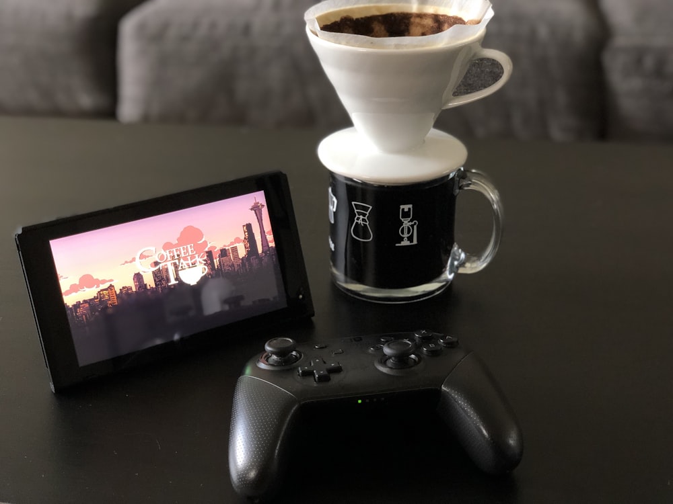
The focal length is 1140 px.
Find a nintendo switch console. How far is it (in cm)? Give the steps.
Pixel: (163, 277)
Edge pixels: (34, 311), (299, 240)
Size in the image = √((299 − 34)² + (311 − 240)²) = 274 px
Real size ≈ 16.6 cm
Distance = focal length × real size ÷ size in the image = 1140 × 16.6 ÷ 274 = 69.1 cm
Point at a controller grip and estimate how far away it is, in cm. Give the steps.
Pixel: (480, 416)
Edge pixels: (456, 365), (506, 472)
Size in the image = √((506 − 456)² + (472 − 365)²) = 118 px
Real size ≈ 6.3 cm
Distance = focal length × real size ÷ size in the image = 1140 × 6.3 ÷ 118 = 60.9 cm
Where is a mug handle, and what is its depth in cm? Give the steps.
Pixel: (497, 209)
Edge pixels: (474, 272), (482, 174)
Size in the image = √((482 − 474)² + (272 − 174)²) = 98 px
Real size ≈ 6.6 cm
Distance = focal length × real size ÷ size in the image = 1140 × 6.6 ÷ 98 = 76.8 cm
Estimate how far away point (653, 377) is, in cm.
68.5
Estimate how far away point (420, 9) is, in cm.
73.3
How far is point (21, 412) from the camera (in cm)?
65.6
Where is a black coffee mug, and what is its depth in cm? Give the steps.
Pixel: (402, 235)
Edge pixels: (331, 248), (501, 218)
Size in the image = √((501 − 331)² + (248 − 218)²) = 173 px
Real size ≈ 11.2 cm
Distance = focal length × real size ÷ size in the image = 1140 × 11.2 ÷ 173 = 73.8 cm
